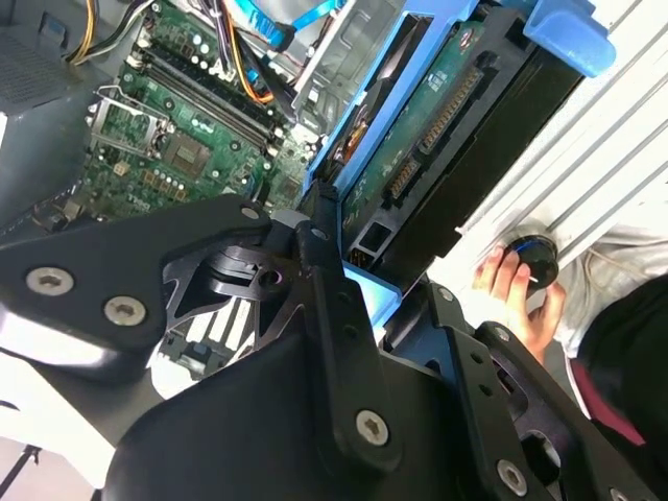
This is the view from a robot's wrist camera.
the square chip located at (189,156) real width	41 mm.
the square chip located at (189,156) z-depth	437 mm.
